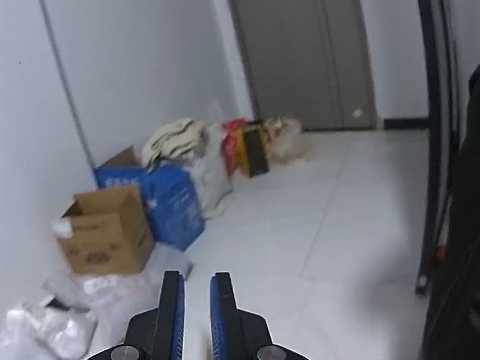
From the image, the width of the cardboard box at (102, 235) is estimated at 30.2 cm.
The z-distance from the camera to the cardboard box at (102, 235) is 107.3 cm.
